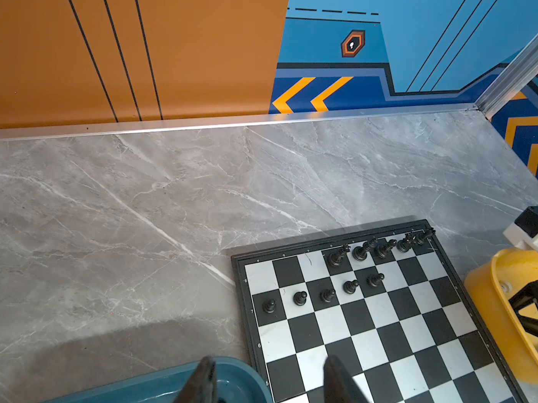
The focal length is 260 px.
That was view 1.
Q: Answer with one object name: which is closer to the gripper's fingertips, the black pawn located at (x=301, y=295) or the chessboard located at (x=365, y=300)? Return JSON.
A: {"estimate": "black pawn"}
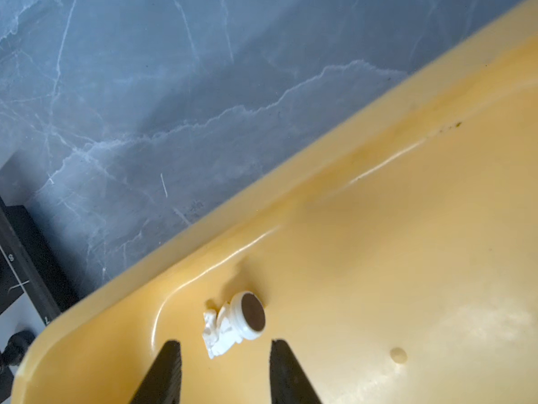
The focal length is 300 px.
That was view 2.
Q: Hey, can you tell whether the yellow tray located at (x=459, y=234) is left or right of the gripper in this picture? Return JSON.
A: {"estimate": "right"}
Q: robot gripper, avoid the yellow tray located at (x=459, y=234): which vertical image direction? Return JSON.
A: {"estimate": "down"}
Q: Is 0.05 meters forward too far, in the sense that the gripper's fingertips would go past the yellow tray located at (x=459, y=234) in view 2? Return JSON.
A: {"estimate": true}
